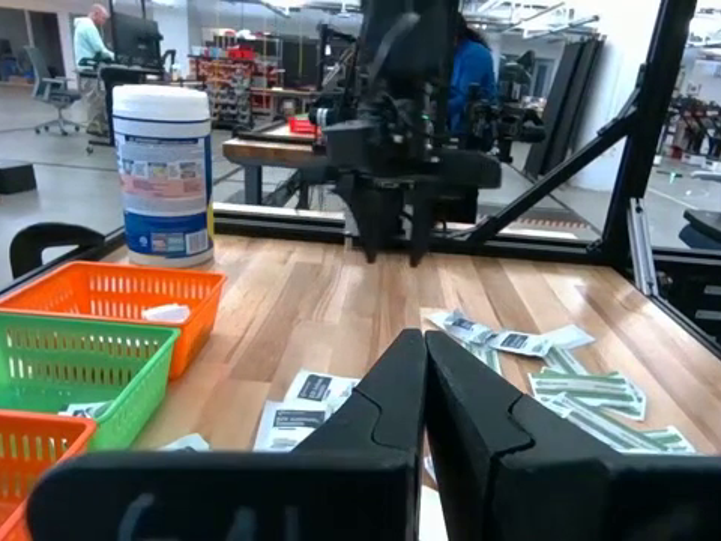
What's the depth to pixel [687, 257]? About 29.7 inches.
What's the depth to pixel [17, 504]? About 11.0 inches.
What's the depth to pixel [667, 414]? About 15.4 inches.
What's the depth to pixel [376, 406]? About 2.7 inches.
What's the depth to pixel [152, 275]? About 18.8 inches.
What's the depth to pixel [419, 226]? About 17.4 inches.
